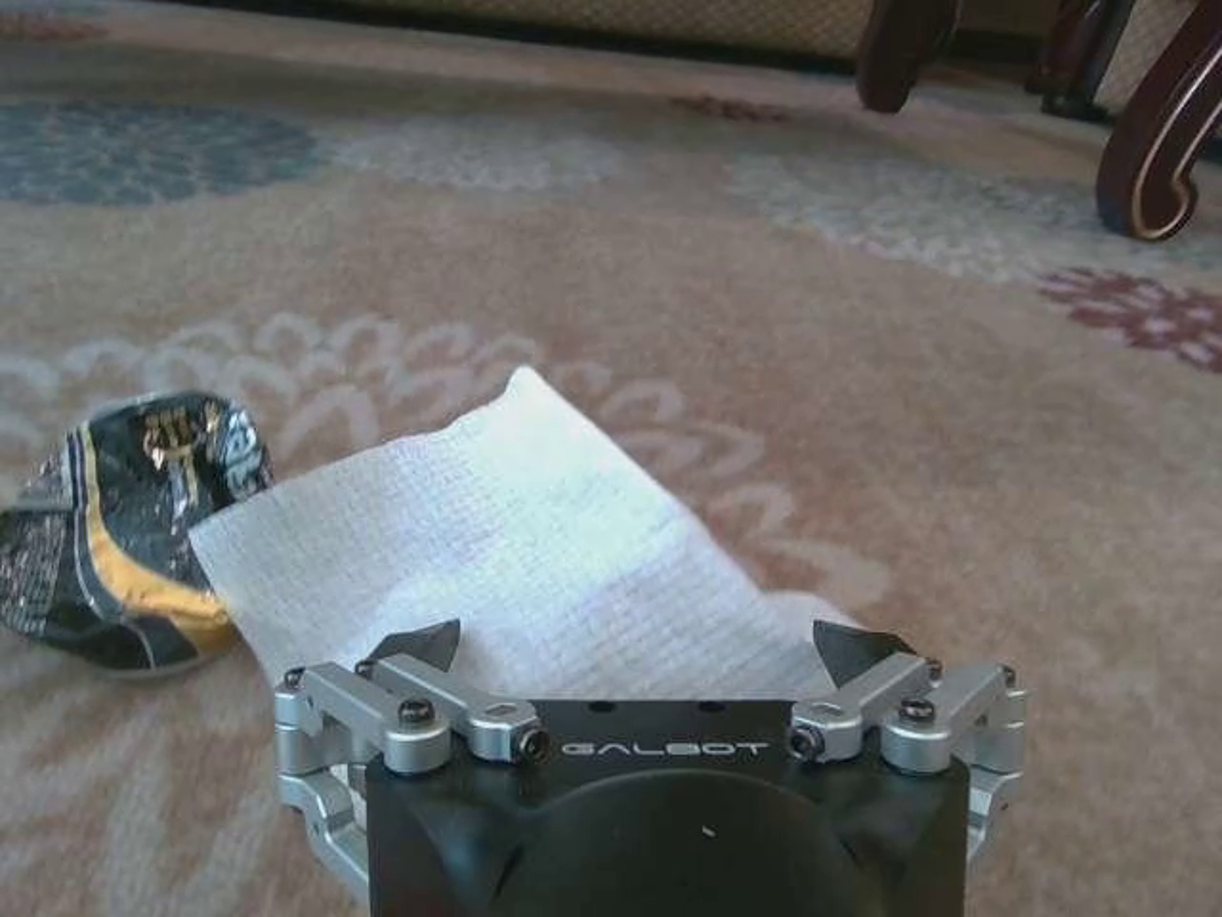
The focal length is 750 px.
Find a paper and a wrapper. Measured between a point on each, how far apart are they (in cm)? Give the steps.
Paper: at (518, 535), depth ~ 22.8 cm
Wrapper: at (115, 526), depth ~ 23.7 cm
Gap in the image plane ~ 13.0 cm
Depth gap = 23.7 - 22.8 = 0.9 cm
Distance = sqrt(gap in the image plane**2 + depth gap**2) = sqrt(13.0**2 + 0.9**2) = 13.0 cm
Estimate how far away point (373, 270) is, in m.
0.502
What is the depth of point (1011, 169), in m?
1.027
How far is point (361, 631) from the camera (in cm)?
22.0
